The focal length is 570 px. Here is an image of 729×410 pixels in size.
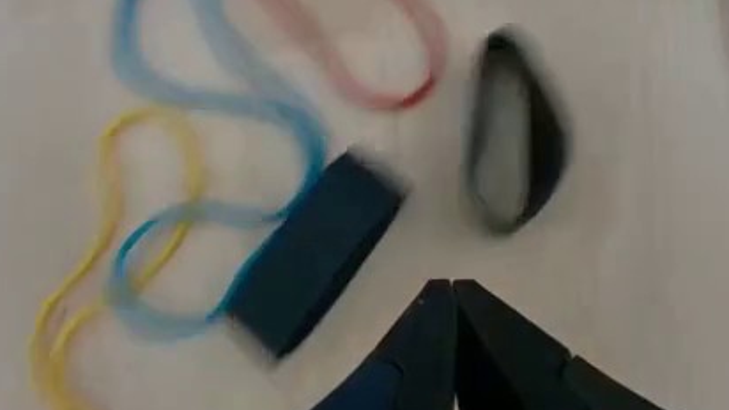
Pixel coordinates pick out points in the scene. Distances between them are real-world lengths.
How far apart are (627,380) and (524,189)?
58mm

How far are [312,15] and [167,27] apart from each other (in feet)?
0.143

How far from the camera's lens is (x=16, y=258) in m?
0.170

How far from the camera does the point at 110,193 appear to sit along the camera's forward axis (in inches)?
6.65

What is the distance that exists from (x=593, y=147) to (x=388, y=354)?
108 mm

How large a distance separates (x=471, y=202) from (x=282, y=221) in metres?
0.053

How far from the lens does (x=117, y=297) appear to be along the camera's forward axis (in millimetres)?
166

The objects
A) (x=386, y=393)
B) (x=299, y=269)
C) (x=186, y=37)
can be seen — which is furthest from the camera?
(x=186, y=37)

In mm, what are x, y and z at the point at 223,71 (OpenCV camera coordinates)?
(-41, -39, 168)

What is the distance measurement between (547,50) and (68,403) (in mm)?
170

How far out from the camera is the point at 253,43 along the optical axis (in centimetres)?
16.8

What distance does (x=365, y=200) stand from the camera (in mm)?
149

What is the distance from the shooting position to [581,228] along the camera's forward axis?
0.155 m

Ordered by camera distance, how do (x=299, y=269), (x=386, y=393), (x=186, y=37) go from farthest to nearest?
(x=186, y=37), (x=299, y=269), (x=386, y=393)

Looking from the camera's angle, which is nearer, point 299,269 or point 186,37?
point 299,269

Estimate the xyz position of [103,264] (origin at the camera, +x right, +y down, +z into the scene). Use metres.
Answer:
(-0.076, 0.017, 0.167)

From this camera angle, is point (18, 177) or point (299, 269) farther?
point (18, 177)

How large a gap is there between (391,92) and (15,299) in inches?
4.95

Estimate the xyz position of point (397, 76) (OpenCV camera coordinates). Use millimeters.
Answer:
(9, -37, 163)

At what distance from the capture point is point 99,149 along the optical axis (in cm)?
17.0

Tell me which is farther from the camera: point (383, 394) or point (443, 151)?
point (443, 151)

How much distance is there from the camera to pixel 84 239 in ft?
0.554

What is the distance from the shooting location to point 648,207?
0.505 feet
